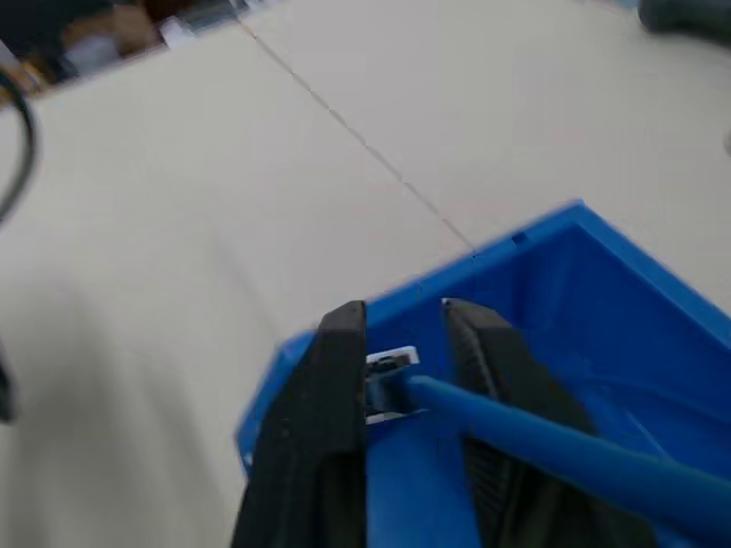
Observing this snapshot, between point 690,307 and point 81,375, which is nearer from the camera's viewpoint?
point 690,307

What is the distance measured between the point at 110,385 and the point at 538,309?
25.0 cm

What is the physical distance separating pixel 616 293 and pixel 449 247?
0.421ft

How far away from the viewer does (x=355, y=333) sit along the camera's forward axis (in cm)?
7.7

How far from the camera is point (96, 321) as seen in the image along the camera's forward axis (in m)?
0.308

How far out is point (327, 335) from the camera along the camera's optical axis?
7.8cm

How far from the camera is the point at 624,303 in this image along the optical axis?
0.179m

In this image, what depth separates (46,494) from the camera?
23.6 cm

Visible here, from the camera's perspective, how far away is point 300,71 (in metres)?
0.489

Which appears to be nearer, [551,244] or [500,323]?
[500,323]

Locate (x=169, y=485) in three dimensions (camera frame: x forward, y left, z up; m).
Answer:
(0.229, 0.097, -0.107)

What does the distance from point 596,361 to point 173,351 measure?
239mm

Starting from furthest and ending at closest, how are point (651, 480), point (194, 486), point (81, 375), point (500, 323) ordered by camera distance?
point (81, 375) → point (194, 486) → point (500, 323) → point (651, 480)

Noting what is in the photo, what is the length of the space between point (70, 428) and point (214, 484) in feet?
0.334

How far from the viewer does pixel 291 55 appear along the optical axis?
517 mm

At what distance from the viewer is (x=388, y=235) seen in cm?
31.3

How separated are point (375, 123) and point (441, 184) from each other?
4.06 inches

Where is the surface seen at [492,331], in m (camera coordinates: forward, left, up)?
(0.077, -0.023, -0.010)

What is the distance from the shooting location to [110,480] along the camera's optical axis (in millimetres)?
236

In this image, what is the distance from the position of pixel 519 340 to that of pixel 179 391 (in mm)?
237

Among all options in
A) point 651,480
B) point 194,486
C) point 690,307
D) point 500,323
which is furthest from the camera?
point 194,486

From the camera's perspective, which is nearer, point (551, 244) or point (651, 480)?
point (651, 480)

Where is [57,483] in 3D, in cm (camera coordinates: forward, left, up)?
(23.9, 16.1, -11.1)
